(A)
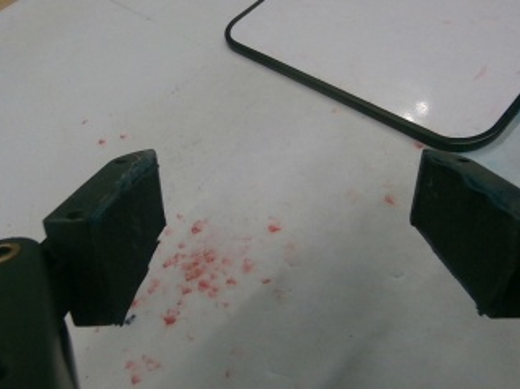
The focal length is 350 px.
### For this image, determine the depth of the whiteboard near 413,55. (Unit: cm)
about 16.5 cm

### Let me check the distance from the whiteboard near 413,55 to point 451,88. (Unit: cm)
about 2.7 cm

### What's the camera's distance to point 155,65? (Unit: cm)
about 21.6 cm

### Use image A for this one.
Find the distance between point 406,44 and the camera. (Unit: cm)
about 17.0 cm

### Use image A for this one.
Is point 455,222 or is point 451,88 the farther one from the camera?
point 451,88

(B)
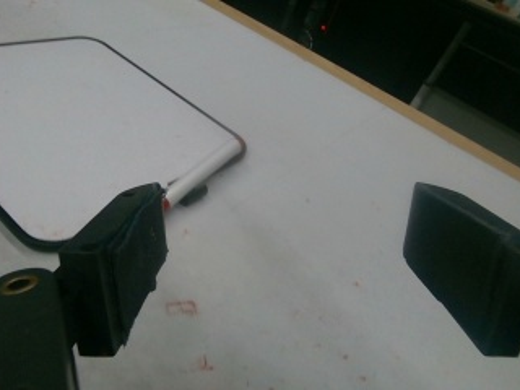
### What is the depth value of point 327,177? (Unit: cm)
about 27.3 cm

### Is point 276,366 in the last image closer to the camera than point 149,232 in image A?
nope

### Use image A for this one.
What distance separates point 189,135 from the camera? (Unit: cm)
about 17.6 cm

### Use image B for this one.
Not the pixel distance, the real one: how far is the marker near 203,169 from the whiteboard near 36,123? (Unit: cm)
about 10.9 cm

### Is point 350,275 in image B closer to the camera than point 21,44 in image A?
yep

